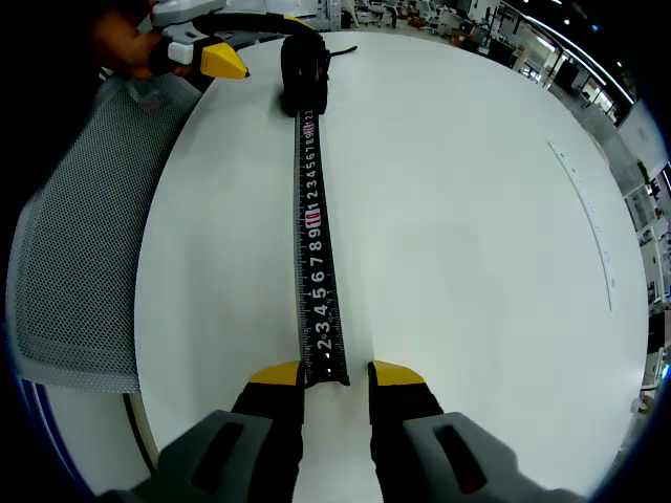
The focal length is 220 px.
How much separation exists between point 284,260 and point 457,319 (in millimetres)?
128

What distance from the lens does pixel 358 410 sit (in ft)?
0.387

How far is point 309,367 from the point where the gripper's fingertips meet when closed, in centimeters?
2.7

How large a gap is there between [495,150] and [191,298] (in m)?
0.338

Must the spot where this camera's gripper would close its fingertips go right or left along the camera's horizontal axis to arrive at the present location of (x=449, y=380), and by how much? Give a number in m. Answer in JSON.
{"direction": "right", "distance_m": 0.072}

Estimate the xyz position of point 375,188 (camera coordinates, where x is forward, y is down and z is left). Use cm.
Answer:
(16.7, -5.6, -2.9)

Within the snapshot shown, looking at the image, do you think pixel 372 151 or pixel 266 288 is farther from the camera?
pixel 372 151

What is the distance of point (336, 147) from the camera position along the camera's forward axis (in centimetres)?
18.1

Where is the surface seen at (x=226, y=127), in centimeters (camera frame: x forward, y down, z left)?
(20.0, -15.3, 12.9)

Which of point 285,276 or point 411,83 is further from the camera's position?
point 411,83

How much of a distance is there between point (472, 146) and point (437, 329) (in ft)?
0.643

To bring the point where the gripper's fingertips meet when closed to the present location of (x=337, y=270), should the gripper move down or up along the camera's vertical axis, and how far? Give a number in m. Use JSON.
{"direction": "up", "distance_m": 0.054}

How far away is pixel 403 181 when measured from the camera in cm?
16.9

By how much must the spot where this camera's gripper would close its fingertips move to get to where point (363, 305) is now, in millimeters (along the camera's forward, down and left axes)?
(14, -32, -12)

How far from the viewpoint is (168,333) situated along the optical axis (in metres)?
0.131

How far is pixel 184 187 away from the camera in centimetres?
17.4

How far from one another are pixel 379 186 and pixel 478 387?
0.174m

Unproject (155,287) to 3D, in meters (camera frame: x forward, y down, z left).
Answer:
(0.143, 0.024, 0.158)

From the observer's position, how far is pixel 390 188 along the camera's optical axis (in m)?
0.167

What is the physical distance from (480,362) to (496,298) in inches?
1.98

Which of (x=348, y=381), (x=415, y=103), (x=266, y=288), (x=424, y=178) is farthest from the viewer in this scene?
(x=415, y=103)

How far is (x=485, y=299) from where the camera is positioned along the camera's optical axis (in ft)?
0.454

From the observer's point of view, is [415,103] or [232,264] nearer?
[232,264]

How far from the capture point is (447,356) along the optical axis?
0.127 m

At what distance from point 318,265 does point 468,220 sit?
0.413ft

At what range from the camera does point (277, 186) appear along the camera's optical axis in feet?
0.553

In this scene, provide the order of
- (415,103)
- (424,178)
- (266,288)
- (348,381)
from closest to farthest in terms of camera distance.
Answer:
(348,381) → (266,288) → (424,178) → (415,103)
